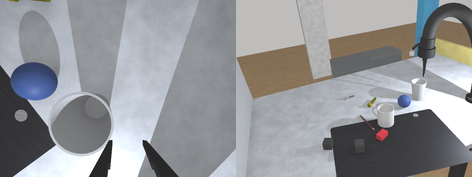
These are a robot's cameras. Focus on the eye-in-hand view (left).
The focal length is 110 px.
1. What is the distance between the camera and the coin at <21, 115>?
231 millimetres
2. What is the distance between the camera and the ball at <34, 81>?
170 millimetres
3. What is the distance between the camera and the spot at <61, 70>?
232 millimetres
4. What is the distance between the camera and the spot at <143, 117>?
238 millimetres
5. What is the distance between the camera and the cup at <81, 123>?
193 millimetres
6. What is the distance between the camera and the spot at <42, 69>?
182 millimetres
